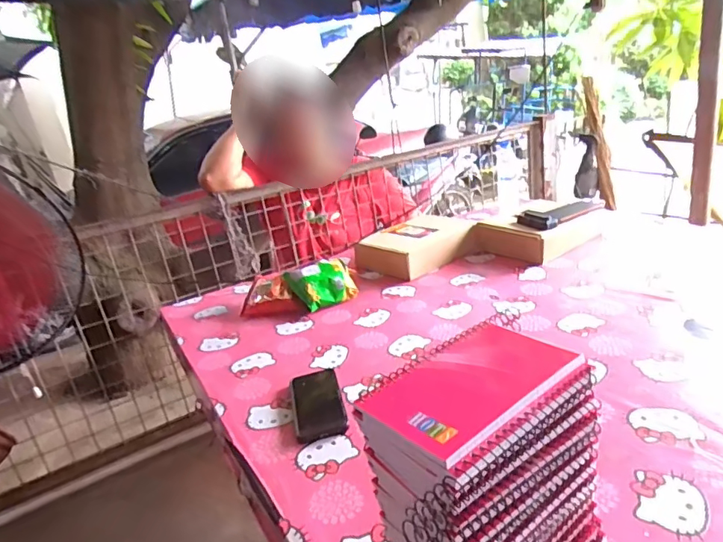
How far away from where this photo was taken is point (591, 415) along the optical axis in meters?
0.324

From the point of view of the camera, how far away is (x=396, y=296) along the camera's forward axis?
1.154m

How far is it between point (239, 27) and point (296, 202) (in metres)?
1.448

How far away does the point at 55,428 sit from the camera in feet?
4.290

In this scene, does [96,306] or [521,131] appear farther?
[521,131]

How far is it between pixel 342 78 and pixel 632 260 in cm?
155.0

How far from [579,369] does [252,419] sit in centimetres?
59.5

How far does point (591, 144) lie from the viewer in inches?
77.96

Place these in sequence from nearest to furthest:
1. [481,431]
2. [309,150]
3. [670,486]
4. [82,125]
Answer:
[481,431], [670,486], [309,150], [82,125]

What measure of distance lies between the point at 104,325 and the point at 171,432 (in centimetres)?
36.7

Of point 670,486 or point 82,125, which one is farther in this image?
point 82,125

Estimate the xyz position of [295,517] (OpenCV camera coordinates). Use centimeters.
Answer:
(-7.5, 28.6, 60.2)

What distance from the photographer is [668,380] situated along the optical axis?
2.380ft

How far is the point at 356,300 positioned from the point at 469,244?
1.221 feet

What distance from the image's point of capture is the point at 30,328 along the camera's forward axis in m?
1.191

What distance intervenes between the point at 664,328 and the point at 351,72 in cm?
184.3

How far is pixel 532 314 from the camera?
95.0 centimetres

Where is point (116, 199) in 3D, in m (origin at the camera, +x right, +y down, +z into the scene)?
(-1.105, -0.323, 2.417)

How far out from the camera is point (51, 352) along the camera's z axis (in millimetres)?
1252

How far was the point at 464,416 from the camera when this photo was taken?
289mm

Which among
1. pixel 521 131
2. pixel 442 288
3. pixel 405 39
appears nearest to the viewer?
pixel 442 288

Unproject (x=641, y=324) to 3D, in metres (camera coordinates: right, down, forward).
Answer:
(0.501, 0.096, 0.886)

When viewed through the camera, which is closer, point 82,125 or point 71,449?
point 71,449
